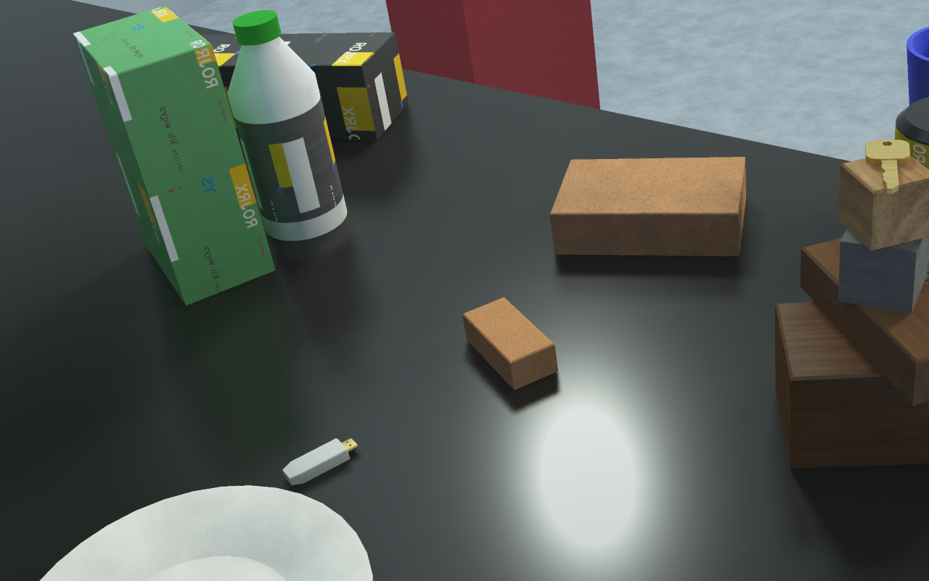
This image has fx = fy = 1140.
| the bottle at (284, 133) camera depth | 77.5 cm |
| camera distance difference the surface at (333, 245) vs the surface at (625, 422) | 20.4 cm |
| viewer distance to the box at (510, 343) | 64.2 cm |
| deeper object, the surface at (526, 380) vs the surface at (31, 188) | The surface at (31, 188) |
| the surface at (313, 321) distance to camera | 72.8 cm |
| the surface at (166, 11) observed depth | 76.7 cm |
